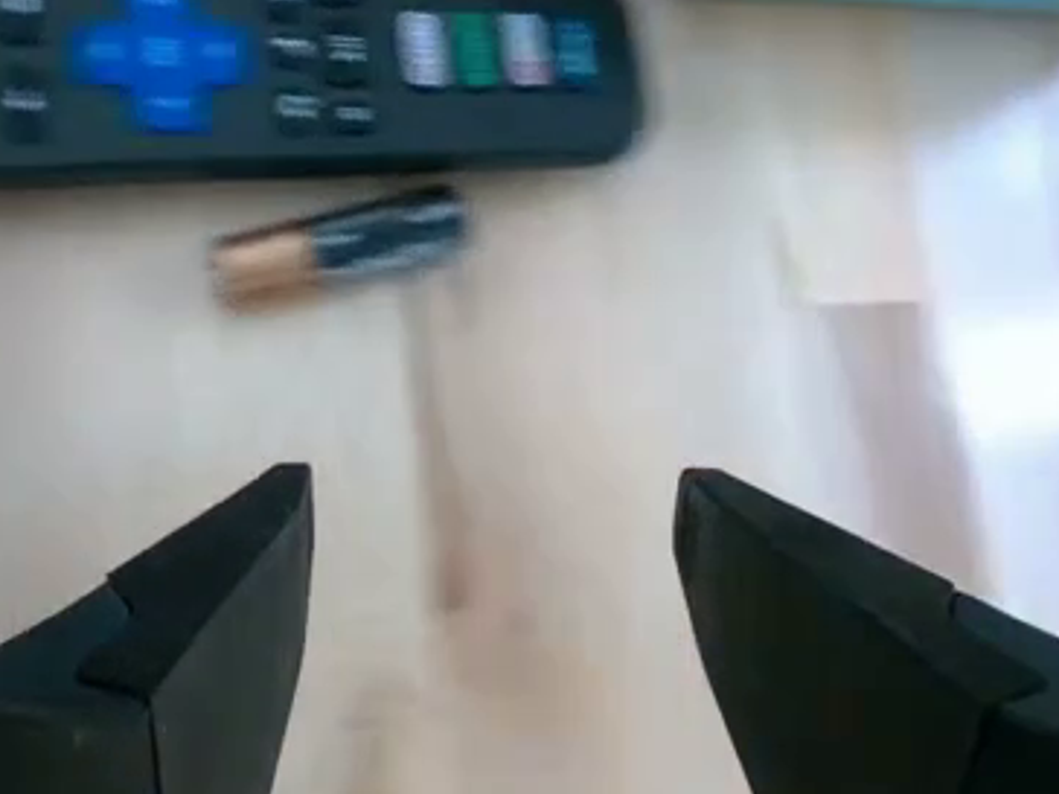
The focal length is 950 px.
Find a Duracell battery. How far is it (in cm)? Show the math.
Location: (388, 237)
Endpoints: (214, 278), (468, 216)
Size in the image = sqrt((468 - 214)^2 + (278 - 216)^2) = 261 px
Physical size: about 5.0 cm
Depth = focal length * physical size / size in the image = 950 * 5.0 / 261 = 18.2 cm
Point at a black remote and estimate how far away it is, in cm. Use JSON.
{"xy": [103, 65], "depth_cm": 16.0}
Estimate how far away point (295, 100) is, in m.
0.17
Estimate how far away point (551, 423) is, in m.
0.19
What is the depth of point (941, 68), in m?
0.24
